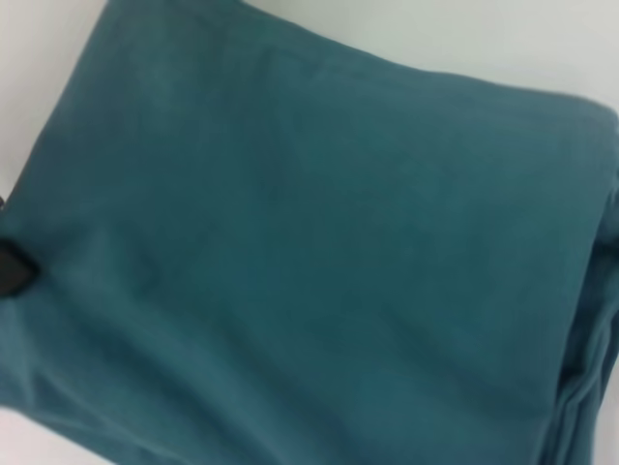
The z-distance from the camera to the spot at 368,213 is 0.269 meters.
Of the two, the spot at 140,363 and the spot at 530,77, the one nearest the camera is the spot at 140,363.
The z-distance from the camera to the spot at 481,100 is 0.283 meters.
